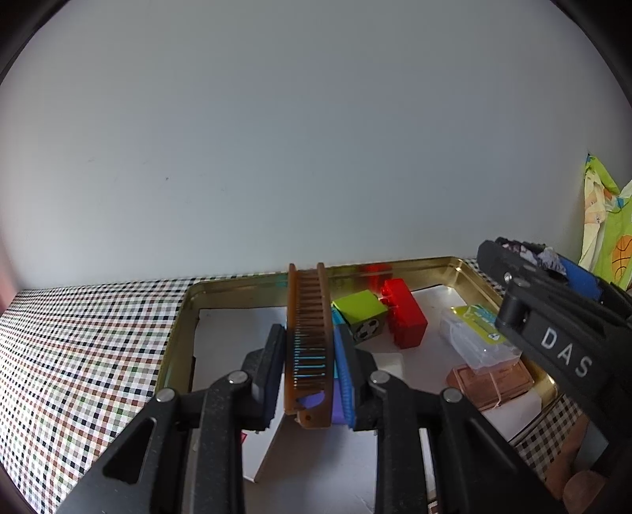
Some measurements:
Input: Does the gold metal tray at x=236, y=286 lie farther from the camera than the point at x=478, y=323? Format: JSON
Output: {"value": true}
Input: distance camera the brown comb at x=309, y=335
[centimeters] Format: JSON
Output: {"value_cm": 11.9}
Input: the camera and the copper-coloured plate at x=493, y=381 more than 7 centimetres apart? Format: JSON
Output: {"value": true}
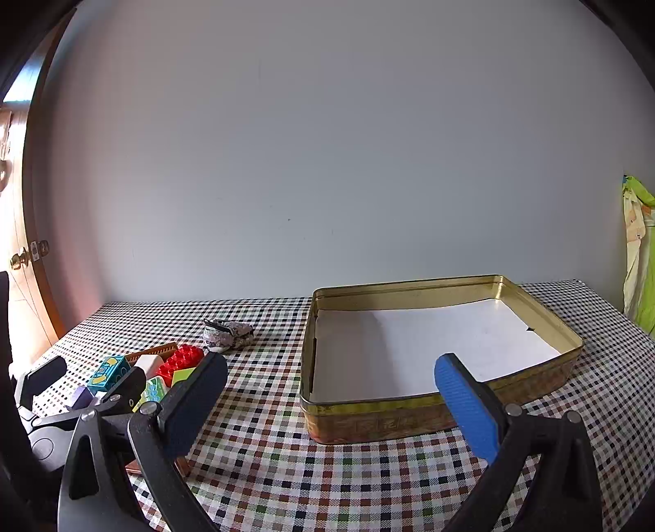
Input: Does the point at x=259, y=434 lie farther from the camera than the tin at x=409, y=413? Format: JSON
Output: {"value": true}
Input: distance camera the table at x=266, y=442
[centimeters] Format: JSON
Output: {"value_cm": 16.9}
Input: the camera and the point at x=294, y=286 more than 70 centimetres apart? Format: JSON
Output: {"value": false}
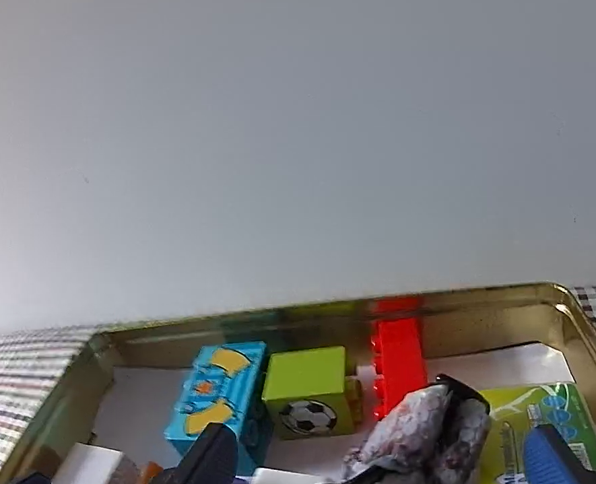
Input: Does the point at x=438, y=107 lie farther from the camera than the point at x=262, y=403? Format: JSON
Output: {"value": true}
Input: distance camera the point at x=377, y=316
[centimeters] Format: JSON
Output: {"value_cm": 20.1}
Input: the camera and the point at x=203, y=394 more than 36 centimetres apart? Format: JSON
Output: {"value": false}
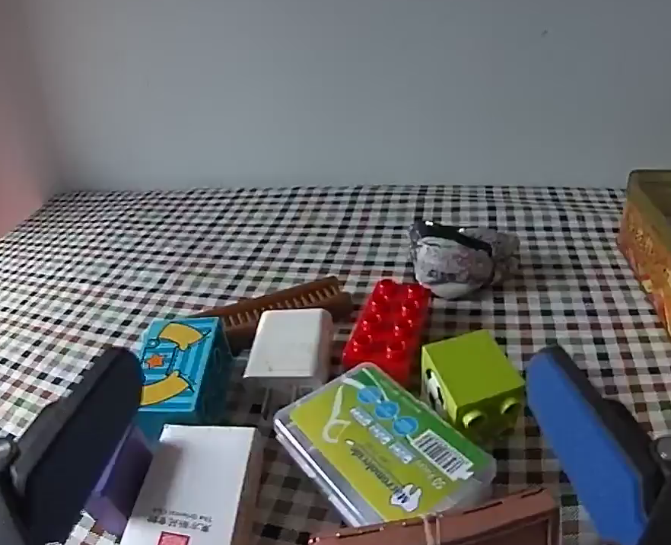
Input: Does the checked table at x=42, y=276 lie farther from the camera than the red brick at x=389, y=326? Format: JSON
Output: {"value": true}
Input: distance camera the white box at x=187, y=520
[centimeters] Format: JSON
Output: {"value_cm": 14.1}
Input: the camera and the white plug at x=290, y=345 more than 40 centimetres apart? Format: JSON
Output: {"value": false}
